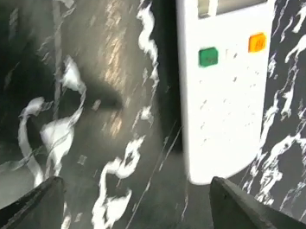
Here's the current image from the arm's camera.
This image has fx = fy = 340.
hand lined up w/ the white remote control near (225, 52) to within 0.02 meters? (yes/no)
No
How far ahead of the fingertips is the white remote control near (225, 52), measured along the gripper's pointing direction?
6.0 centimeters
